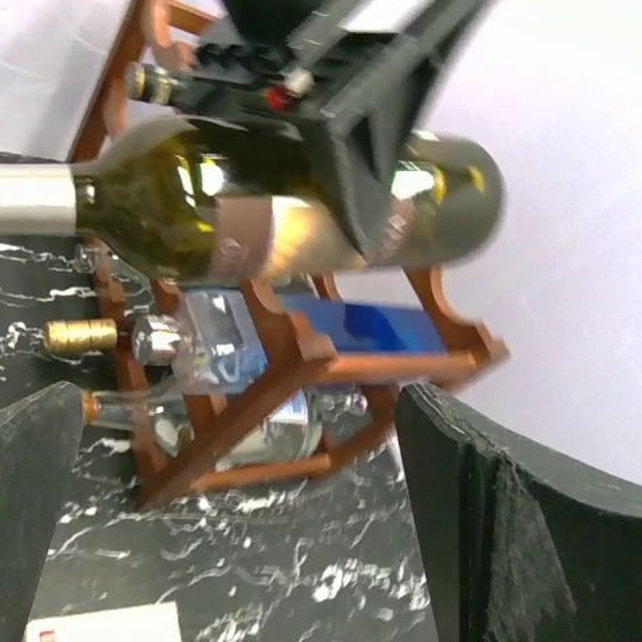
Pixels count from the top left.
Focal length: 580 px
1. In normalised coordinates running from -1 at the left edge to +1 at the right edge, is the bottle near (197, 197)'s horizontal coordinate negative or positive?
(a) positive
(b) negative
b
2. Suppose the bottle near (197, 197) moved straight down the image without any sideways drift. Would it end up in the right half of the frame?
(a) no
(b) yes
a
